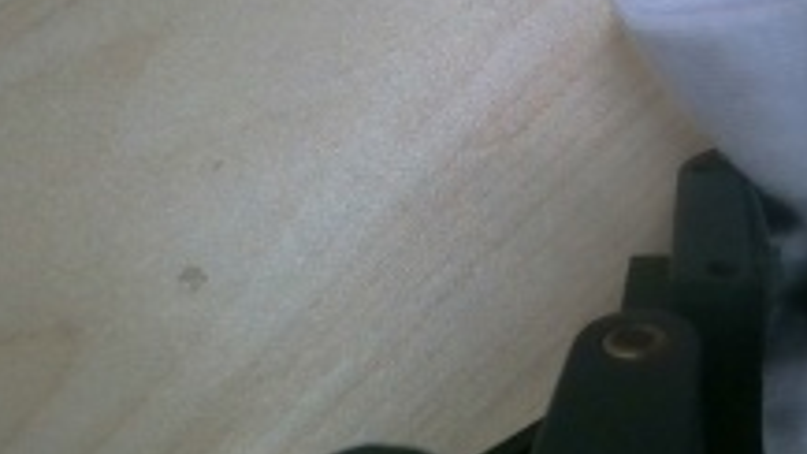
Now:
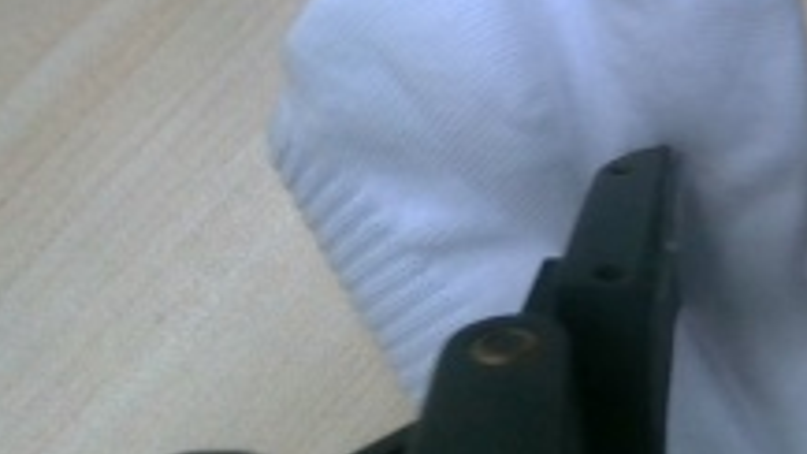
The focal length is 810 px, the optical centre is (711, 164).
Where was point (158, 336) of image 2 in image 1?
hidden
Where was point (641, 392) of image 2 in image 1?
on the gripper
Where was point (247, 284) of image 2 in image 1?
hidden
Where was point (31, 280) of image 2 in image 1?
[524, 243]
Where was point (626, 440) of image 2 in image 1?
on the gripper
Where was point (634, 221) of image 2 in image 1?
on the gripper
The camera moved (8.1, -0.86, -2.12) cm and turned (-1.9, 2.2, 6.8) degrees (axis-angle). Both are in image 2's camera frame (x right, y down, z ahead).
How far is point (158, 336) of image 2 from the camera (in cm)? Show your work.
In image 1: hidden, so can't triangulate
Depth by eye ≈ 13.2 cm
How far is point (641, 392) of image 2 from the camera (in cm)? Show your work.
In image 1: it moves with the camera, so can't triangulate
Depth by eye ≈ 7.2 cm
